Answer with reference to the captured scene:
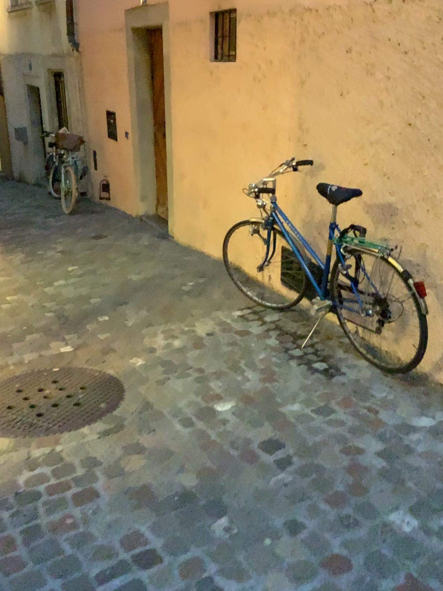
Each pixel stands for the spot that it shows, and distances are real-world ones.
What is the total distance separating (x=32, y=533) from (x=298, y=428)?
1.14m

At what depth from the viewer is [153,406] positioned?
2.76m

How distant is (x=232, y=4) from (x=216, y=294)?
2.14 metres

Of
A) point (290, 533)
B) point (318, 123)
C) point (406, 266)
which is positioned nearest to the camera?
point (290, 533)

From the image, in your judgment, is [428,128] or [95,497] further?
[428,128]

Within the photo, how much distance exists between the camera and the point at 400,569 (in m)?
1.76

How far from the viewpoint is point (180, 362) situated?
3239 millimetres

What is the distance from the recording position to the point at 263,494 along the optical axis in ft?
6.89

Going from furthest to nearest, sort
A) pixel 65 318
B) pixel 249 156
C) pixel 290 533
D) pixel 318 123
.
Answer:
pixel 249 156, pixel 65 318, pixel 318 123, pixel 290 533

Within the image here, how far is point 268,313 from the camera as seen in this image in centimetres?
392

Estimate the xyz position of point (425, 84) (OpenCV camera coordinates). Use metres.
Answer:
(0.93, -0.96, 2.62)

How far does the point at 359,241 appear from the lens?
287 centimetres

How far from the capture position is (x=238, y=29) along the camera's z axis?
420 cm

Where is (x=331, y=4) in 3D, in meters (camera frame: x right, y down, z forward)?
(0.61, -1.61, 3.18)

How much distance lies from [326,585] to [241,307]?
2.45m

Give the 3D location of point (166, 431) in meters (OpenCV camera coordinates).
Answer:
(-0.23, 0.58, 2.54)

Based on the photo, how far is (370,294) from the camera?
3080mm

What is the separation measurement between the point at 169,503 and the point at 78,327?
6.37 ft

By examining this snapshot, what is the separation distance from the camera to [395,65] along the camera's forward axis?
110 inches

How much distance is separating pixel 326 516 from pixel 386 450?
0.50 meters

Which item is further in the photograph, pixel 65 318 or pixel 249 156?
pixel 249 156

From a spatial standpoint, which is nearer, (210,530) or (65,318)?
(210,530)

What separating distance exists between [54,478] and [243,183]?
9.32ft
